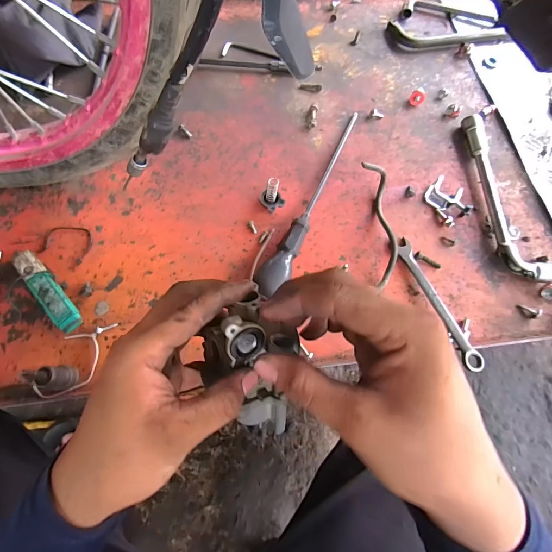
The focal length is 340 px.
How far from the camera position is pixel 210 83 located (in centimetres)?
46.6

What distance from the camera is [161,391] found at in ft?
0.635

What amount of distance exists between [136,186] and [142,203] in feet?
0.085

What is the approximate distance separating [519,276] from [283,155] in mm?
316

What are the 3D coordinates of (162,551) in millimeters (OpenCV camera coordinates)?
(-210, 492, 646)

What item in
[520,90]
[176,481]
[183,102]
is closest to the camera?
[183,102]

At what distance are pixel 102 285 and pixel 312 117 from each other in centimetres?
34.6

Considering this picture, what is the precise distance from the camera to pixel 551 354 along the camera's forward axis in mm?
882

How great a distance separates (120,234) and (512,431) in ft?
2.962

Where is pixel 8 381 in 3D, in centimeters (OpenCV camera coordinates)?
(-26.3, 10.2, 32.1)

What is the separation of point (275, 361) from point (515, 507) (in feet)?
0.422

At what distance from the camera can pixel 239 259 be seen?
0.394 m

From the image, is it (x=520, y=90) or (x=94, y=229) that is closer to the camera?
(x=94, y=229)

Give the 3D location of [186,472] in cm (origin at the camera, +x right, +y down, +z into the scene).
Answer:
(-18.0, 37.9, 69.4)

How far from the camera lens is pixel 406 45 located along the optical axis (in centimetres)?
54.1

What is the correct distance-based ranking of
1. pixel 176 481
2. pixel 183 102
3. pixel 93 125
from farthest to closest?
pixel 176 481 > pixel 183 102 > pixel 93 125

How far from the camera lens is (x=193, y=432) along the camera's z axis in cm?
18.7

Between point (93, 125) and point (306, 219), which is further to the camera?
point (306, 219)

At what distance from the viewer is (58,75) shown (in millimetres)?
429

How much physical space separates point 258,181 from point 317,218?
8.8 centimetres

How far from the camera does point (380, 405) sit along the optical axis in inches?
6.78

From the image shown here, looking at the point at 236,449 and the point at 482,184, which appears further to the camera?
the point at 236,449

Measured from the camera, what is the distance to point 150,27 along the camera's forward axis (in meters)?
0.215
